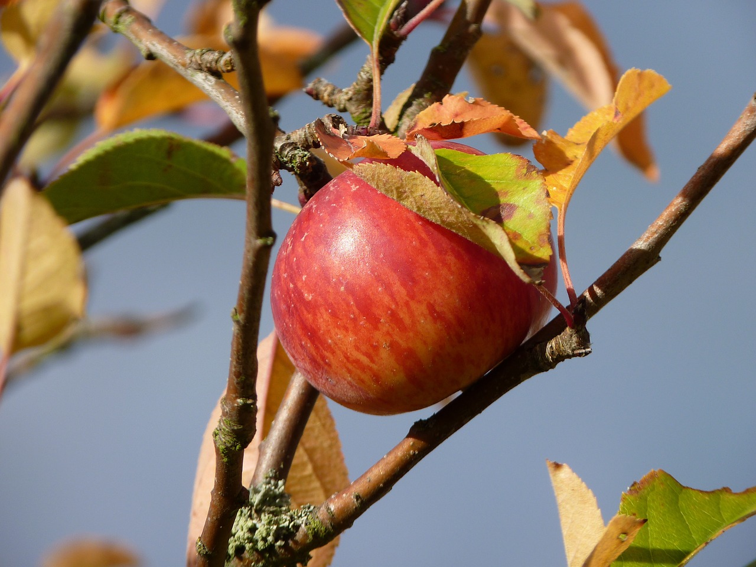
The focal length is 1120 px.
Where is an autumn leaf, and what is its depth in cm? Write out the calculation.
Location: (590, 146)
Edge pixels: (562, 275), (637, 71)
Span in the image = sqrt((637 - 562)**2 + (275 - 71)**2) = 217 px
Actual span ~ 5.4 cm
Distance from the camera = focal length * actual span / span in the image = 1120 * 5.4 / 217 = 27.9 cm
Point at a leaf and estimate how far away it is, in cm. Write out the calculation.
Location: (144, 174)
Edge pixels: (45, 191), (243, 160)
Span in the image = sqrt((243 - 45)**2 + (191 - 160)**2) = 200 px
Actual span ~ 5.9 cm
Distance from the camera = focal length * actual span / span in the image = 1120 * 5.9 / 200 = 33.0 cm
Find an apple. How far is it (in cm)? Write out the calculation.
Location: (393, 299)
Edge pixels: (277, 260), (520, 342)
Span in the image = sqrt((520 - 277)**2 + (342 - 260)**2) = 256 px
Actual span ~ 6.3 cm
Distance from the camera = focal length * actual span / span in the image = 1120 * 6.3 / 256 = 27.6 cm
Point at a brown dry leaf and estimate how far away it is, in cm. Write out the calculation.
Location: (467, 120)
Edge pixels: (414, 120), (537, 132)
Span in the image = sqrt((537 - 414)**2 + (132 - 120)**2) = 124 px
Actual span ~ 3.2 cm
Distance from the camera = focal length * actual span / span in the image = 1120 * 3.2 / 124 = 28.9 cm
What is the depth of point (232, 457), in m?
0.260
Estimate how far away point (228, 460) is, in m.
0.260
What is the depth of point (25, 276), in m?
0.246
